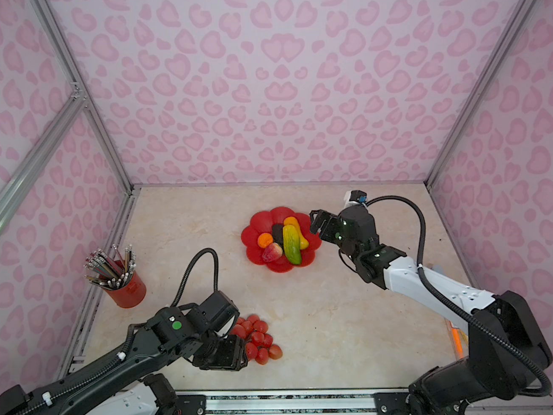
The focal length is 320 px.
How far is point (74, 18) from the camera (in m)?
0.820
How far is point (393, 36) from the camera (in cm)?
87.4
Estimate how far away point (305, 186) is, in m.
1.226
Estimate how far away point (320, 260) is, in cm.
102.7
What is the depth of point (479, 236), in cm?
101.3
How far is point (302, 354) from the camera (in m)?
0.835
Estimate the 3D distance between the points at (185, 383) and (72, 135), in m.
0.773
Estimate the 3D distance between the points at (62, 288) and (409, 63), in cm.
118.2
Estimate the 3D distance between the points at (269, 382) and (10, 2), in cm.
107.6
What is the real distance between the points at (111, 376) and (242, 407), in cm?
41.4
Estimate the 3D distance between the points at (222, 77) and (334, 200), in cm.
58.6
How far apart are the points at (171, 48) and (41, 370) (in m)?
0.914
